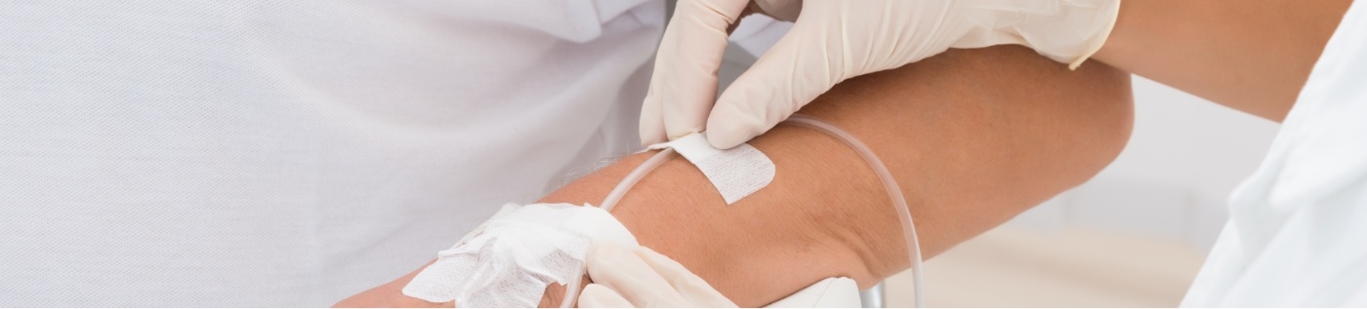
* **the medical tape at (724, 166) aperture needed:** 2 cm
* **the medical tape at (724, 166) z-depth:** 54 cm
